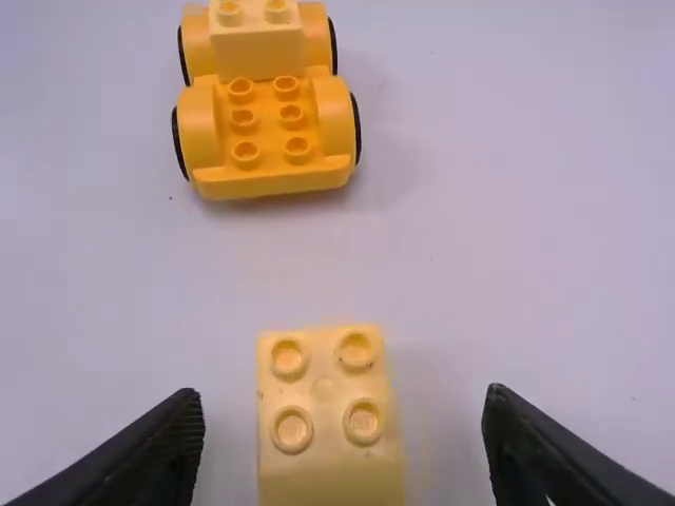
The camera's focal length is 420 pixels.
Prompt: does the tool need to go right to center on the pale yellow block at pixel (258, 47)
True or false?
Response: false

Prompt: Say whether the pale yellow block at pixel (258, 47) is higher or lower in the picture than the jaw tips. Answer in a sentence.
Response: In the picture, the pale yellow block at pixel (258, 47) appears higher than the jaw tips.

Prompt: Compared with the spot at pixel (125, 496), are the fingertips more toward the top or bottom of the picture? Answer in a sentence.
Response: The fingertips are nearer the top of the picture than the spot at pixel (125, 496).

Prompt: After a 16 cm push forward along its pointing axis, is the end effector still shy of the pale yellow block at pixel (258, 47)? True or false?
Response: false

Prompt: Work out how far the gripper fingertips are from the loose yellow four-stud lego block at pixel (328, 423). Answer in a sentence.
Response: From the fingertips, the distance to the loose yellow four-stud lego block at pixel (328, 423) comes to 6 mm.

